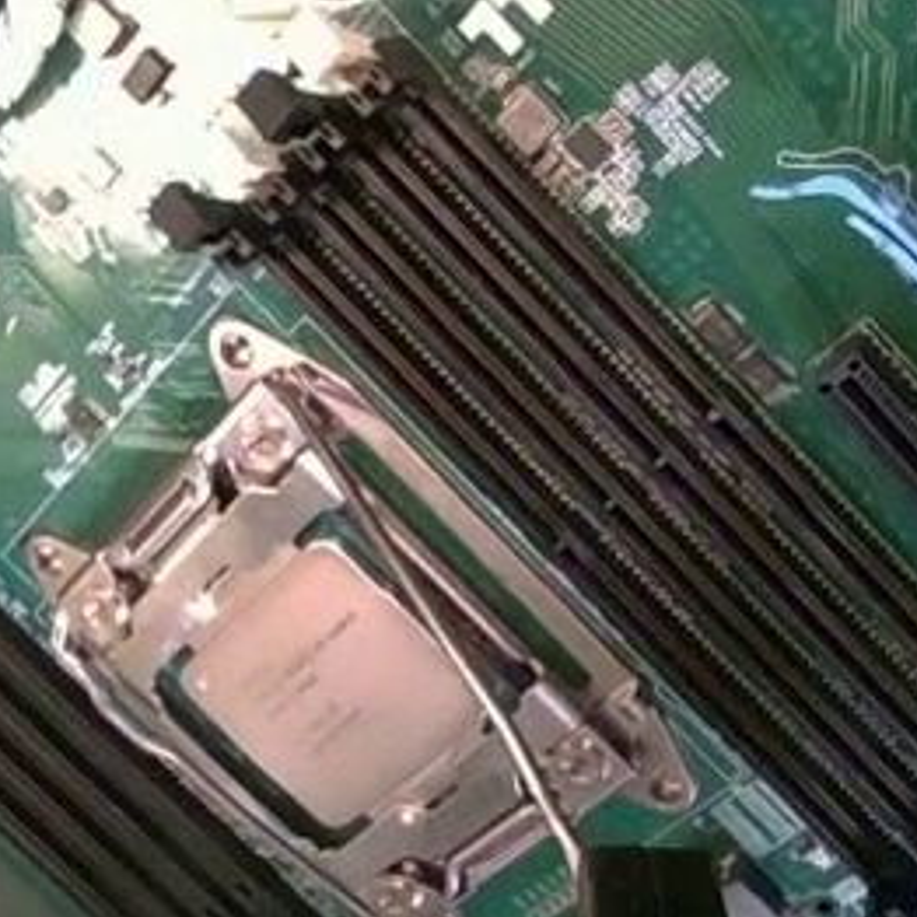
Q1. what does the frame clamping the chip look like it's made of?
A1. It looks like it's made of metal.

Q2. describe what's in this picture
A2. A close-up of a green circuit board with a processor clamped in a metal frame and rows of long black slots on either side.

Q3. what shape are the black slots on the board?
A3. Long, narrow and straight

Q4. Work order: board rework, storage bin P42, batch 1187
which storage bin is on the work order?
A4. The storage bin is P42.

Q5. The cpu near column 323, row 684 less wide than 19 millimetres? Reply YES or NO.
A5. NO

